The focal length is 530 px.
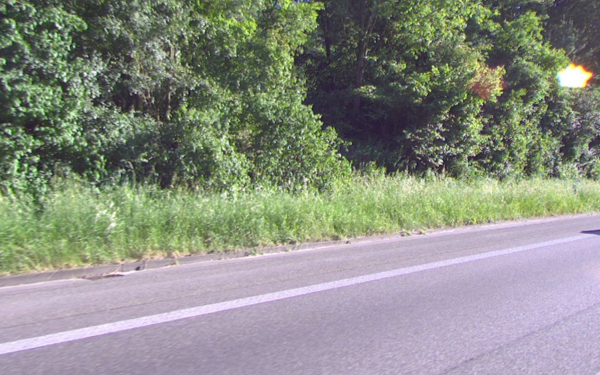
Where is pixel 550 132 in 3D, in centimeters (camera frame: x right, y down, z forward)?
(1337, -286, 2944)

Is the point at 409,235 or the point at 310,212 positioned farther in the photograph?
the point at 409,235

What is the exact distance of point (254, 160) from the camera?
15.9 meters

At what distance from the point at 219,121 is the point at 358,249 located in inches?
219

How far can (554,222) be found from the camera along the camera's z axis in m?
17.5

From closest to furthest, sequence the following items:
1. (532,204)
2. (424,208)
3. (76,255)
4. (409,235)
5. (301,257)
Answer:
(76,255)
(301,257)
(409,235)
(424,208)
(532,204)

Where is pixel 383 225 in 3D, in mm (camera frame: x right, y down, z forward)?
(2062, 914, 13493)

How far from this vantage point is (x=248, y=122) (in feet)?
56.8

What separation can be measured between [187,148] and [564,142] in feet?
87.4

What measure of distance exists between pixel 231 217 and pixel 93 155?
3850 millimetres

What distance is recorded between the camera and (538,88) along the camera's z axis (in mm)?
28662

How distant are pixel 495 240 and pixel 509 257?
2504 mm

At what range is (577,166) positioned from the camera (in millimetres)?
33086

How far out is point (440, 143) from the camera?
2189 centimetres

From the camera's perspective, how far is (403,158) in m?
22.1

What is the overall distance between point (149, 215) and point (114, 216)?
0.76 meters

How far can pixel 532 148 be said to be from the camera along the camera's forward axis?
94.5 ft

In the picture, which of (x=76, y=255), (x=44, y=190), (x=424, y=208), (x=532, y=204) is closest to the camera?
(x=76, y=255)

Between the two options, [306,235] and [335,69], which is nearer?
[306,235]

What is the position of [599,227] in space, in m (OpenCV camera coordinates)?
(8.60, 1.09, 16.06)

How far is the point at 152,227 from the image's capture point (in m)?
9.36

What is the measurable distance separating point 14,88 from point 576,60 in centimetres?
3287

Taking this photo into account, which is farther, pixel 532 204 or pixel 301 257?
pixel 532 204
